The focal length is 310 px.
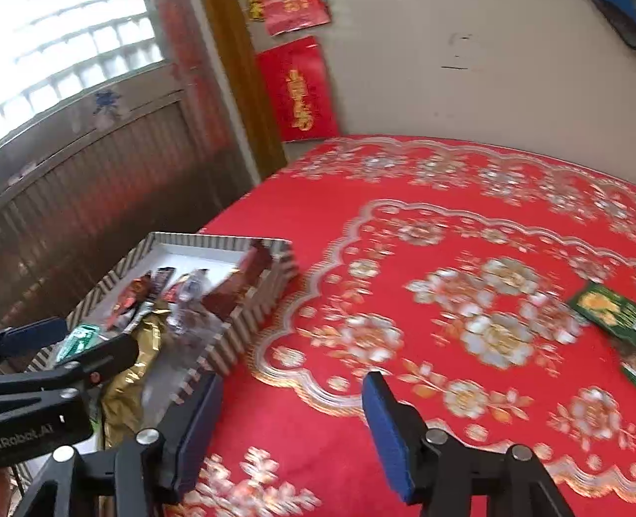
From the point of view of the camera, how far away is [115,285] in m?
0.328

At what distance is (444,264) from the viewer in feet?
0.908

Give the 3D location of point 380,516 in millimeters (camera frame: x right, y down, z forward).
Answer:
(39, 140, 122)

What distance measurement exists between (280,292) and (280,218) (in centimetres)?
15.3

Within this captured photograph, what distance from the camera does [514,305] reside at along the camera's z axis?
0.221m

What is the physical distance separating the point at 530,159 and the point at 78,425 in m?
0.668

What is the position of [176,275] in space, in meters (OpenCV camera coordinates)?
(-0.172, 0.018, 0.345)

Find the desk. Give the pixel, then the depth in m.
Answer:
(394, 270), 0.283 m

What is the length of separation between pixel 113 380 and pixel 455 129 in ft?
2.238

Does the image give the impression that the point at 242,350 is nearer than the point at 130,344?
No

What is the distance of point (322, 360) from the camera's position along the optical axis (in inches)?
8.58

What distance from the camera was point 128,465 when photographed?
5.1 cm

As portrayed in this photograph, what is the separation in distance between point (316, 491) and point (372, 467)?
1.45 inches

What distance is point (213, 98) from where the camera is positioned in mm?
634

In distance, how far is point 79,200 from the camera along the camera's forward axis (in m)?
0.424

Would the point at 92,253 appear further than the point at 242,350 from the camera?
Yes

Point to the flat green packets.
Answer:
(617,319)

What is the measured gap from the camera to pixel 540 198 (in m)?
0.346

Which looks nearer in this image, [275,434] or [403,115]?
[275,434]
